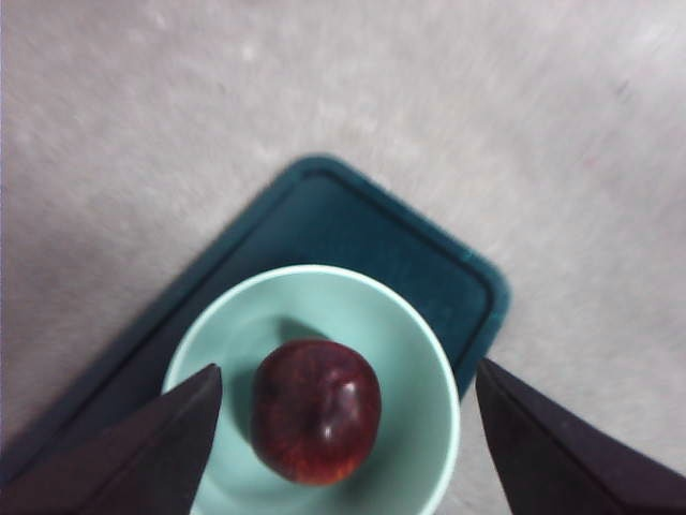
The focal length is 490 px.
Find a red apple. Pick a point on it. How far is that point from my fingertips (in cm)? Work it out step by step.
Where the fingertips would meet: pixel (355, 375), depth ≈ 12.3 cm
Red apple: pixel (315, 388), depth ≈ 20.1 cm
Ahead = object depth − fingertip depth = 20.1 − 12.3 = 7.8 cm
Right of the fingertips ≈ -1.6 cm
Down from the fingertips ≈ 2.4 cm
Distance = √(ahead² + right² + down²) = √(7.8² + (-1.6)² + 2.4²) = 8.3 cm
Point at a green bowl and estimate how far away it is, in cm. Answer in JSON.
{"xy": [301, 300], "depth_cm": 24.5}
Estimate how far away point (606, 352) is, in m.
0.304
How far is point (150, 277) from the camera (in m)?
0.273
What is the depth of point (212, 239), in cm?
28.8
